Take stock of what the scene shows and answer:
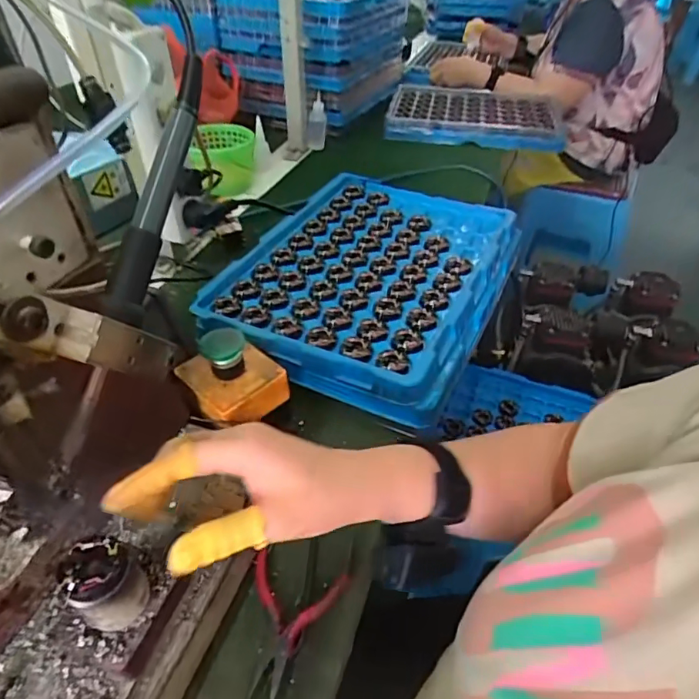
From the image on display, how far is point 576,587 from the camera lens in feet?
0.826

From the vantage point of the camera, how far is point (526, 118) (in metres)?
1.046

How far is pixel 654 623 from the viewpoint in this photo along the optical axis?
0.213m

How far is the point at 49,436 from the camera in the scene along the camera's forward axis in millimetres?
219

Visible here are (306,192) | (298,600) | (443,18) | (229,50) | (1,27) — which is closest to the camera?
(1,27)

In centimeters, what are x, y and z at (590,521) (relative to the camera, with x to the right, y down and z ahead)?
(13.2, 9.4, 27.1)

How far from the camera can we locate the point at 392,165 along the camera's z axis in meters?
1.137

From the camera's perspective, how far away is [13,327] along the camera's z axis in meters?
0.182

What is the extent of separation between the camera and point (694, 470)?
9.09 inches

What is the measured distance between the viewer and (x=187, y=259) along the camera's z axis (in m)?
0.694

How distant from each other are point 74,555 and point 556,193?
1.494m

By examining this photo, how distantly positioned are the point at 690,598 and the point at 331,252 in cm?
49.7

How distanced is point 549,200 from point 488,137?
536mm

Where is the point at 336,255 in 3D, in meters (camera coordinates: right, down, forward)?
(-0.016, -0.115, 0.612)

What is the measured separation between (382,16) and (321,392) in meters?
0.992

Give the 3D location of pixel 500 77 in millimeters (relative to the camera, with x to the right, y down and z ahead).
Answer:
(364, -658, 1201)

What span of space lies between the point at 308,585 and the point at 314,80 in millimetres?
942

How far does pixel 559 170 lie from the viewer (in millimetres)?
1556

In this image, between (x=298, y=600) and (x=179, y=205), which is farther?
(x=179, y=205)

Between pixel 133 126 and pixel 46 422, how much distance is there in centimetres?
47.9

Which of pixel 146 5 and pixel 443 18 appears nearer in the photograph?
pixel 146 5

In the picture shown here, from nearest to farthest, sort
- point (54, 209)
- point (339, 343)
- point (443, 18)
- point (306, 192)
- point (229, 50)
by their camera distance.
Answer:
point (54, 209) < point (339, 343) < point (306, 192) < point (229, 50) < point (443, 18)
